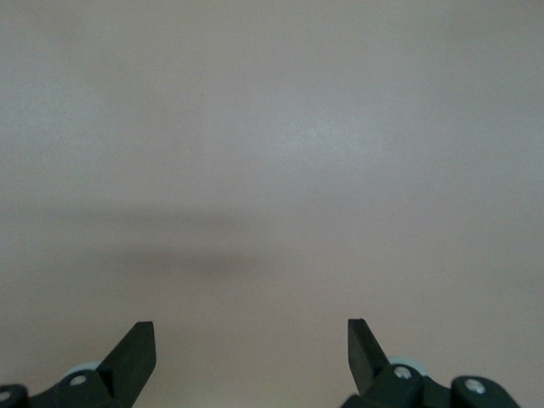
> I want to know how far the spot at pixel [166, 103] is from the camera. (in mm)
596 mm
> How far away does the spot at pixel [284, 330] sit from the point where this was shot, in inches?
25.6 in
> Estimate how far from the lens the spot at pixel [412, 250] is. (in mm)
636 mm
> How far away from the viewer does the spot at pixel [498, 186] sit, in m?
0.626 m
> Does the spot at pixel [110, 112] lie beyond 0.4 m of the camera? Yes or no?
Yes
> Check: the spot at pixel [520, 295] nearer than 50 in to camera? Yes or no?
Yes
